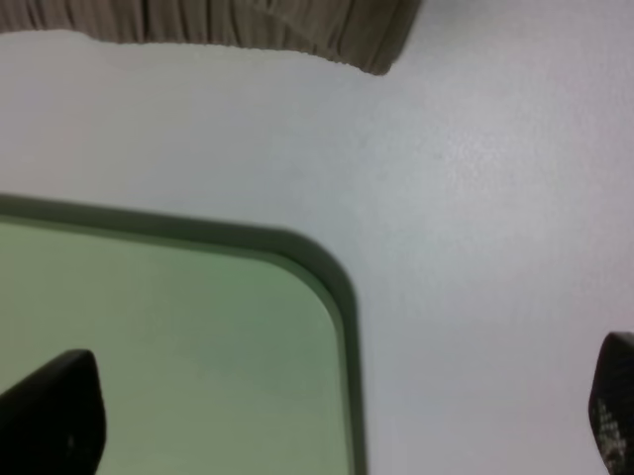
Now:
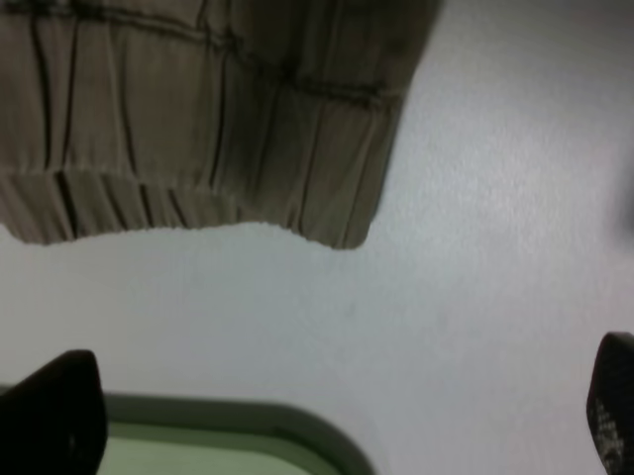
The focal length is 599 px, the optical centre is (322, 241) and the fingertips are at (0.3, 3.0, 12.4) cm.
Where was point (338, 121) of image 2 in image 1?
out of view
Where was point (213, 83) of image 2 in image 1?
out of view
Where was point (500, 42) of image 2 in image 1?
out of view
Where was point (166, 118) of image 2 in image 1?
out of view
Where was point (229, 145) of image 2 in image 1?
out of view
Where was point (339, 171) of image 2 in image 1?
out of view
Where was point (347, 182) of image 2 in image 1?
[385, 6]
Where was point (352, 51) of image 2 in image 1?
out of view
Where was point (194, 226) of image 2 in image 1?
[246, 45]
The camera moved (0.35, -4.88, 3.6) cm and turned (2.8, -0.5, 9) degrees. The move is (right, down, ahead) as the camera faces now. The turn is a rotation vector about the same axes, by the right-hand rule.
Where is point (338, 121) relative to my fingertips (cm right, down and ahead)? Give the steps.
In image 1: out of view, so can't triangulate
Estimated depth ≈ 13.8 cm
Right of the camera = (x − centre x) × depth / focal length = (338 − 322) × 13.8 / 599 = 0.4 cm
Down from the camera = (y − centre y) × depth / focal length = (121 − 241) × 13.8 / 599 = -2.8 cm
From the fingertips = (right, down, depth) − fingertips = (0.4, -2.8, 13.8) − (0.3, 3.0, 12.4) = (0.1, -5.8, 1.4) cm
Between the fingers? no
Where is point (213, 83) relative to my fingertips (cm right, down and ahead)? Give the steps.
In image 1: out of view, so can't triangulate
Estimated depth ≈ 14.7 cm
Right of the camera = (x − centre x) × depth / focal length = (213 − 322) × 14.7 / 599 = -2.7 cm
Down from the camera = (y − centre y) × depth / focal length = (83 − 241) × 14.7 / 599 = -3.9 cm
From the fingertips = (right, down, depth) − fingertips = (-2.7, -3.9, 14.7) − (0.3, 3.0, 12.4) = (-3.0, -6.9, 2.3) cm
Between the fingers? no
